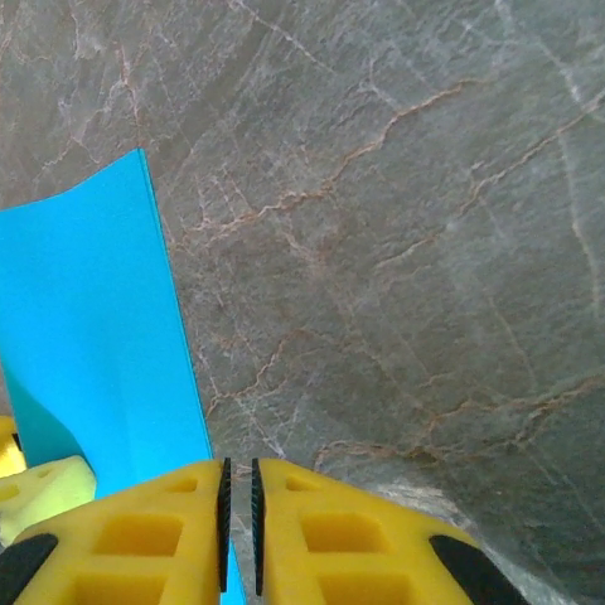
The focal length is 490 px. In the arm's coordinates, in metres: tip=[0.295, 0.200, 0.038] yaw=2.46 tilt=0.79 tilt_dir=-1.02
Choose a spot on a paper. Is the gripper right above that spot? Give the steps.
Paper: at (85, 327)
Spot straight below the gripper: (315, 439)
Offset right in the image ~ -0.087 m
Offset up in the image ~ 0.010 m
Image right, in the arm's axes = (cos(yaw), sin(yaw)) = (cos(2.46), sin(2.46)) = (-0.777, 0.630)
Image up, in the arm's axes = (-sin(yaw), cos(yaw)) = (-0.630, -0.777)
Move = offset right * image right + offset up * image up = -0.087 * (-0.777, 0.630) + 0.010 * (-0.630, -0.777) = (0.061, -0.063) m
Target = tip + move = (0.295, 0.200) + (0.061, -0.063) = (0.356, 0.137) m
Length of the move = sqrt(0.061**2 + (-0.063)**2) = 0.088 m
Lined up (within 0.02 m)? 0.088 >= 0.02, so no
